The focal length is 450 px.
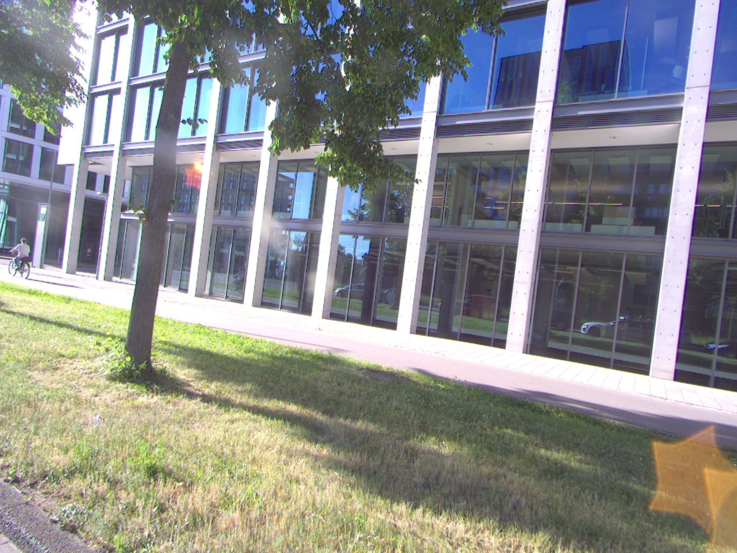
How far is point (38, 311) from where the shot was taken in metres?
9.72

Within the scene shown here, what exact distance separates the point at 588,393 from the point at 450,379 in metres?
2.81

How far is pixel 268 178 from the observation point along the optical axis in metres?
19.4

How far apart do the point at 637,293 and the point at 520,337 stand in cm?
385

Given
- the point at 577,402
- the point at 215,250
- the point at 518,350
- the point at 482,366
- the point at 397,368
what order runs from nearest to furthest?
the point at 577,402 < the point at 397,368 < the point at 482,366 < the point at 518,350 < the point at 215,250

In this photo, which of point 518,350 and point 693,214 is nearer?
point 693,214

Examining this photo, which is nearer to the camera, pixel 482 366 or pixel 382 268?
pixel 482 366

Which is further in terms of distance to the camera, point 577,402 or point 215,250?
point 215,250

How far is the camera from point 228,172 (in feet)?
84.1

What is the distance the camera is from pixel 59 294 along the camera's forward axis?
53.4 ft

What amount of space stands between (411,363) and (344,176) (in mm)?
4718

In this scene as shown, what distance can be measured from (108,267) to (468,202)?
65.6ft

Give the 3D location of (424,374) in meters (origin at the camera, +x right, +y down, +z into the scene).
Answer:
(1.04, 1.76, 8.37)

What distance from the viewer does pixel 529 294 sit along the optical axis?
13.4 metres

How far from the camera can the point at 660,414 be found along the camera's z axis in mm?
7596

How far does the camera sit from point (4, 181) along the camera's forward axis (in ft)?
135

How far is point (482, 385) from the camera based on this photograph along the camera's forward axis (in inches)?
328

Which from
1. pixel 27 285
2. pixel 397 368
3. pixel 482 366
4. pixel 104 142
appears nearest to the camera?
pixel 397 368

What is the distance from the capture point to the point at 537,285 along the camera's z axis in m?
15.2

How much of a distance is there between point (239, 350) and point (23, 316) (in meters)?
4.26

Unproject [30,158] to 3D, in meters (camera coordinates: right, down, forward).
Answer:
(-31.05, -10.41, 42.44)

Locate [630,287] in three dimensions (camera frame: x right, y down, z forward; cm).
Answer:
(799, 34, 1374)

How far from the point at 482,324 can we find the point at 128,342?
22111 mm
